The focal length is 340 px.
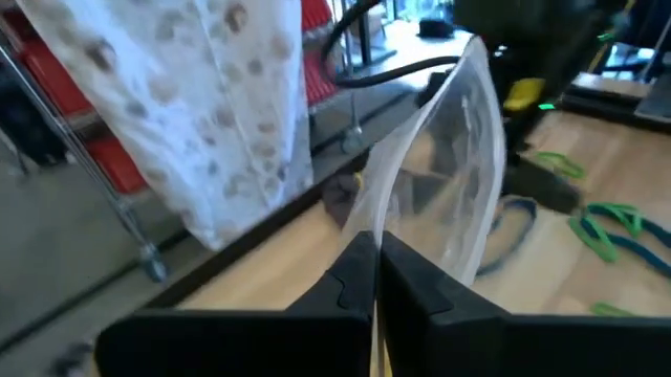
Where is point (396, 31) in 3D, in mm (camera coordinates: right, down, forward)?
(621, -1705, 3609)

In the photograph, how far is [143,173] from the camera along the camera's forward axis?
4.026 feet

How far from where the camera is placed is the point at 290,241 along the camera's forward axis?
467mm

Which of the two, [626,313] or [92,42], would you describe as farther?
[92,42]

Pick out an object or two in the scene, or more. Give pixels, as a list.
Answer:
- clear plastic bag (451,178)

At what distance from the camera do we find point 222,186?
1463 millimetres

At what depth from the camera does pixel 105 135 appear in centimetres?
126.0

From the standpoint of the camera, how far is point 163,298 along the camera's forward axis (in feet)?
1.319

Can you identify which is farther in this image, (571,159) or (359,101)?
(359,101)

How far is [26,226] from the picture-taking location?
6.328 ft

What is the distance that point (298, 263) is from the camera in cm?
43.6

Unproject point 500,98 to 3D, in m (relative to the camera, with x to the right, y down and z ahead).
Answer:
(0.134, -0.077, 0.280)

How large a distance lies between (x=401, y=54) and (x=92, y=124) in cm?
261.0

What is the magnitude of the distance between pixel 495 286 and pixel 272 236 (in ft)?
0.953

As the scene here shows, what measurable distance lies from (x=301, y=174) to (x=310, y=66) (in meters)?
0.530

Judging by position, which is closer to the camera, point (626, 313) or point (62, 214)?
point (626, 313)

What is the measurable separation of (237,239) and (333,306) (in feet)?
1.370

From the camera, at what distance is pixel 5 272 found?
1.659 metres
